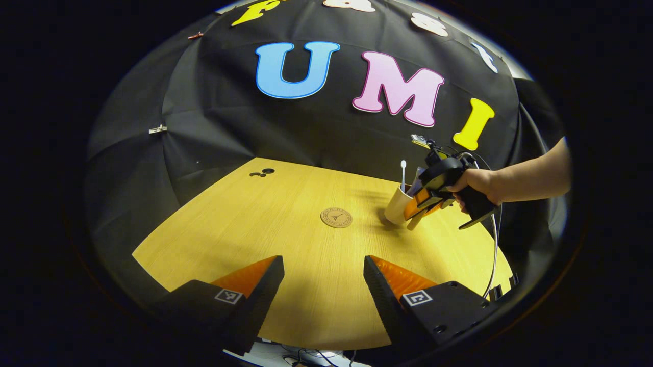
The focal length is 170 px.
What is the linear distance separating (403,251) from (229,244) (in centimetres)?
39.5

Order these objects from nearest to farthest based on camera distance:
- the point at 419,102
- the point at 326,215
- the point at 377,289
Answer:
the point at 377,289
the point at 326,215
the point at 419,102

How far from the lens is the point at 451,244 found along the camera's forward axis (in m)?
0.36

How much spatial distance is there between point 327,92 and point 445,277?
0.75 meters

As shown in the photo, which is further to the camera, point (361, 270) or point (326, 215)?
point (326, 215)

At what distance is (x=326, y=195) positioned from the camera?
53.7 centimetres

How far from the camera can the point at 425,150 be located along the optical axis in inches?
24.43

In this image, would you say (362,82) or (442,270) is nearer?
(442,270)

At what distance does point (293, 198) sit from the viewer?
48.9 cm

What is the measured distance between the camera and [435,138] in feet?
1.90

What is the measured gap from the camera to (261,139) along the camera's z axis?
0.67 meters

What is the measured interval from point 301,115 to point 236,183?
1.254 ft

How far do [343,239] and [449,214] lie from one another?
515 millimetres

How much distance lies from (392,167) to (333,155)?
0.28 m

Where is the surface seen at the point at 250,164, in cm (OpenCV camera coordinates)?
(-34.1, -11.6, 67.5)

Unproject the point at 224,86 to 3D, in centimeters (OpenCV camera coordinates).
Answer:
(-43.7, -49.0, 46.5)

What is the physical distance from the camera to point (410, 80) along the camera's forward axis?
0.44 metres

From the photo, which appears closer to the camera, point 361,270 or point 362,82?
point 361,270

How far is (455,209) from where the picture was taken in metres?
0.59

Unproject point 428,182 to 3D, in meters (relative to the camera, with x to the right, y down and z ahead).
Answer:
(0.182, -0.011, 0.250)

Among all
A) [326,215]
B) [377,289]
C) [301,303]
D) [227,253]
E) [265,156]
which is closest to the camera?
[377,289]

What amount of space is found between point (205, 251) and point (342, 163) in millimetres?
640

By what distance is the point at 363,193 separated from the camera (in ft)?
1.95
